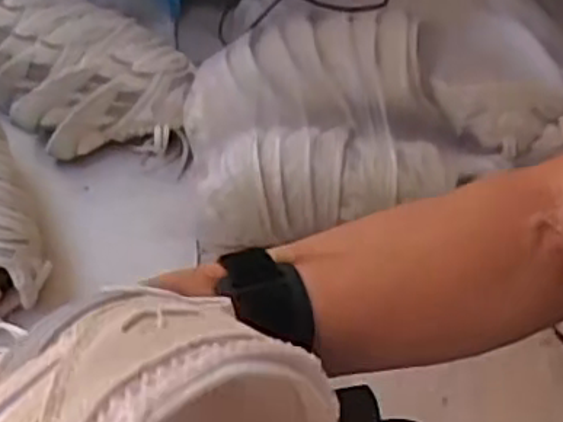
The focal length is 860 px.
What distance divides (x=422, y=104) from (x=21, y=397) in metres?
0.922

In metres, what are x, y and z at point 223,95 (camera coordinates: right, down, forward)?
(-0.075, -0.151, 1.140)

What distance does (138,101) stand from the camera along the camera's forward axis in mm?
1167

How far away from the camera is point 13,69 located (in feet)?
3.975

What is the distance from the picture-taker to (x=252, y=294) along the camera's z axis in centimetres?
34.9

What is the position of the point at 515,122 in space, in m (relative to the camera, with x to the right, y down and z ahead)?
(0.301, -0.112, 1.096)

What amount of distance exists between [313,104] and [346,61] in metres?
0.071

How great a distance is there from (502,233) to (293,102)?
2.552 ft

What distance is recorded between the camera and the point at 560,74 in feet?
3.700

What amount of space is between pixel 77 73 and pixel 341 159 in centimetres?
41.4

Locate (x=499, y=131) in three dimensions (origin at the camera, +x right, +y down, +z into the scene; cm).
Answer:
(27.8, -10.0, 108.7)

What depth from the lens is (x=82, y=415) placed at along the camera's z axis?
0.181 metres

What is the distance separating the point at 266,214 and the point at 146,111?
0.274 metres

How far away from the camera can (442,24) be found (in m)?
1.158

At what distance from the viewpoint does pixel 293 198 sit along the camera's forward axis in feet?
3.268

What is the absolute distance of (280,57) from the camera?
1116 millimetres

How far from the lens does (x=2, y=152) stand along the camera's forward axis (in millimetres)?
1032
